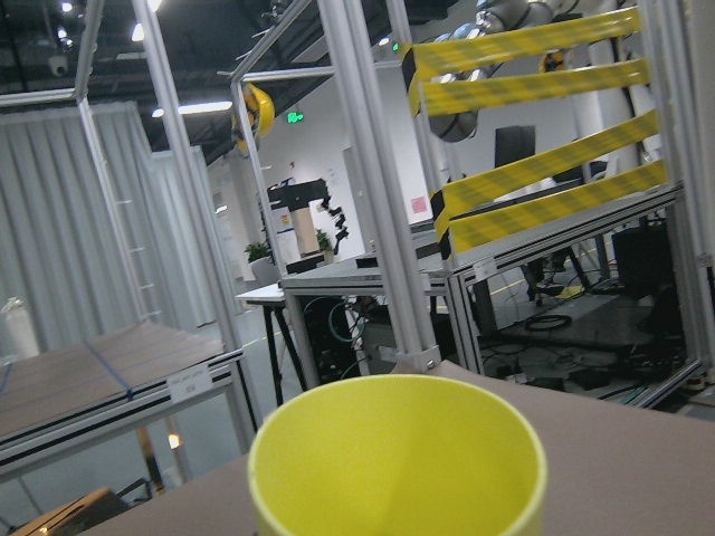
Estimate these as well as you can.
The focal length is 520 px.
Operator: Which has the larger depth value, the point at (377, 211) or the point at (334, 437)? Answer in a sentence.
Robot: Of the pair the point at (377, 211) and the point at (334, 437), the one farther out is the point at (377, 211).
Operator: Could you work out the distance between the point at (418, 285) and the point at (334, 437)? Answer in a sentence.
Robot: The estimated distance from the point at (334, 437) to the point at (418, 285) is 415mm.
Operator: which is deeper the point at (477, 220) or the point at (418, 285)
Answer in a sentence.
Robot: Between the point at (477, 220) and the point at (418, 285), the one lying at greater depth is the point at (477, 220).
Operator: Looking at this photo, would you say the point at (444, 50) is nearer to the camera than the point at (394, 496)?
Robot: No.
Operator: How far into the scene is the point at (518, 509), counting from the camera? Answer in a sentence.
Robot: From where the picture was taken, the point at (518, 509) is about 129mm away.
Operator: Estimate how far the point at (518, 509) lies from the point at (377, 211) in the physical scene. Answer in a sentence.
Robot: Between the point at (377, 211) and the point at (518, 509), the distance is 438mm.
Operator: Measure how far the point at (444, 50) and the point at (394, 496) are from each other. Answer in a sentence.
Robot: The point at (444, 50) and the point at (394, 496) are 1446mm apart.
